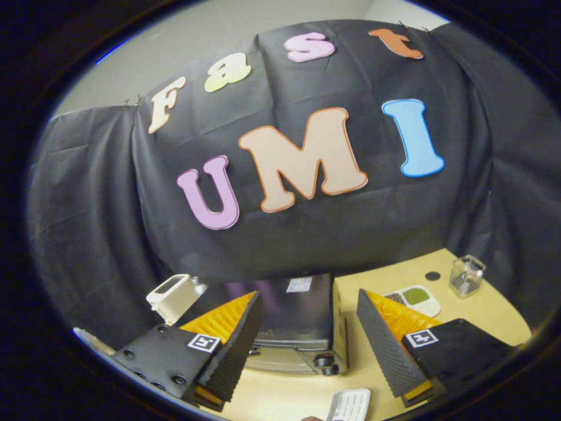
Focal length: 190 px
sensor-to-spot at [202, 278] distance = 88.7 cm
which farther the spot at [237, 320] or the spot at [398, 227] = The spot at [398, 227]
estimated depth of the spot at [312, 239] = 67.1 cm
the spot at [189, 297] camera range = 60.5 cm
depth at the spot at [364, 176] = 55.9 cm
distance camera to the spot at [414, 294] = 38.6 cm
